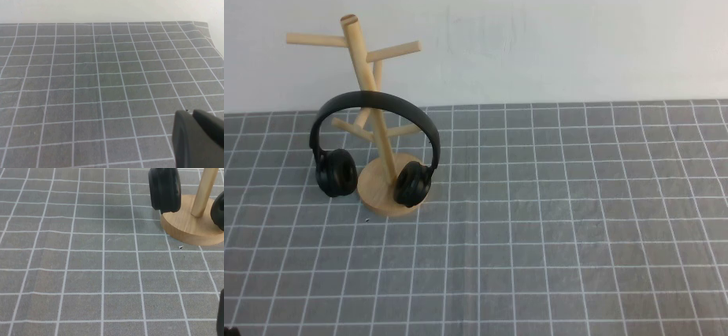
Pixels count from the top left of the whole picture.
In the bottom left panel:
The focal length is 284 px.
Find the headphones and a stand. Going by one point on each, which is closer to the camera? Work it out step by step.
Headphones: at (166, 185), depth ≈ 36.6 cm
Stand: at (187, 224), depth ≈ 43.9 cm
Compare the depths: 36.6 < 43.9
Closer: headphones
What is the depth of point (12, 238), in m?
0.413
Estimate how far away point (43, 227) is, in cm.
43.6
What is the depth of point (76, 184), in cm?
54.0
